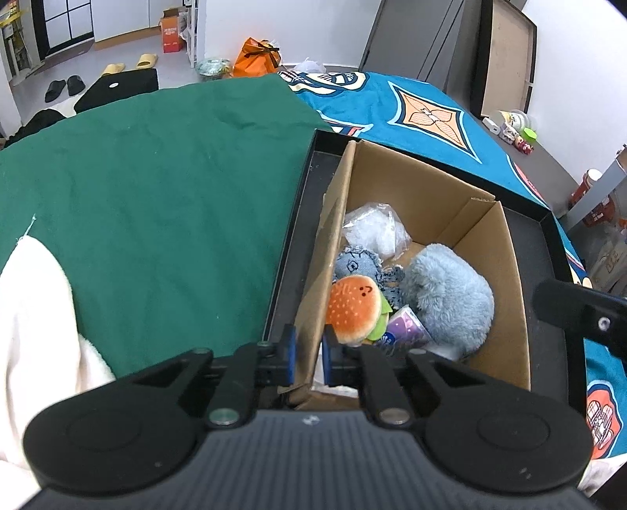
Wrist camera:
**Question:** Guess how far the burger plush at x=353, y=310 is from the lens.
**Answer:** Roughly 7.2 inches from the viewpoint.

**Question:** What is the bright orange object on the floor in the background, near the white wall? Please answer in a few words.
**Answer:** A bag

**Question:** From this vantage point, how far off is point x=370, y=32?
**Answer:** It's roughly 47.6 inches from the lens.

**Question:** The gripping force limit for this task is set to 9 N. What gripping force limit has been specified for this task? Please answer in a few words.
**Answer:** 9 N

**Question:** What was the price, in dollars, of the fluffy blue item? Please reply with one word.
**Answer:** Unknown

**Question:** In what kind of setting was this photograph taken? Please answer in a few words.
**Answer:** Indoors, in a room

